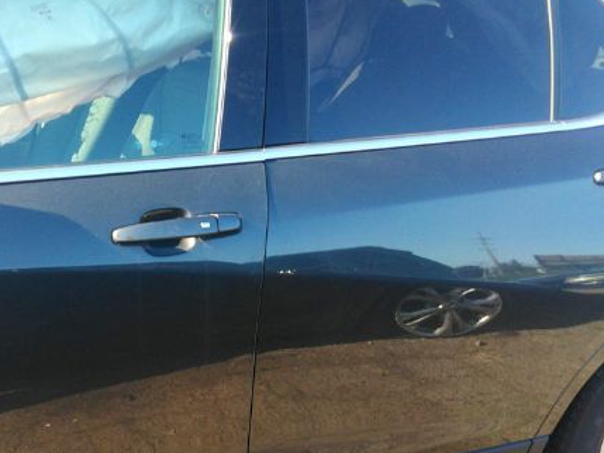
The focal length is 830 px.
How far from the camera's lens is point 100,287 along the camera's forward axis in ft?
5.11

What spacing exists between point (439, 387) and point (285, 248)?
57 cm

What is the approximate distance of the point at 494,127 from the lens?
206cm

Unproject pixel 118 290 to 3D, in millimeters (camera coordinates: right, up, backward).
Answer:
(-355, -124, -1574)

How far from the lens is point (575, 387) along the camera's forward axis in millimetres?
2215

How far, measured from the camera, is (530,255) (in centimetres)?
201

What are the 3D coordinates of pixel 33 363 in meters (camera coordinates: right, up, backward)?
(-0.51, -0.26, -1.52)

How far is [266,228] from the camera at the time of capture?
171 cm

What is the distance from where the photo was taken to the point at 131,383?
1624 mm

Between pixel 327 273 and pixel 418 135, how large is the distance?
16.6 inches

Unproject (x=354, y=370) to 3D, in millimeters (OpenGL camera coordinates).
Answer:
(115, -324, -1866)

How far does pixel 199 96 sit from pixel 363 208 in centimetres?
43

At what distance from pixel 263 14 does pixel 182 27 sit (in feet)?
0.59

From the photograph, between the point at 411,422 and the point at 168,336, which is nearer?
the point at 168,336

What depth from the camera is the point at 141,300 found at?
1594 millimetres

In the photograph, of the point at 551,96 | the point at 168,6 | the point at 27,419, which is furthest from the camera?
the point at 551,96

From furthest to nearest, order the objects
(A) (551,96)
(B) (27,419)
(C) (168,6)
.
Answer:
1. (A) (551,96)
2. (C) (168,6)
3. (B) (27,419)

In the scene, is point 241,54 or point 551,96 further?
point 551,96

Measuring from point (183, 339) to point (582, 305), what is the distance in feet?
3.36

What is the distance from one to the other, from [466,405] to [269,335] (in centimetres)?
61

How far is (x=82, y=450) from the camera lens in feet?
5.30

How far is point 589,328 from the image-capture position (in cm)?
213

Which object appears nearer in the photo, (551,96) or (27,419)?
(27,419)
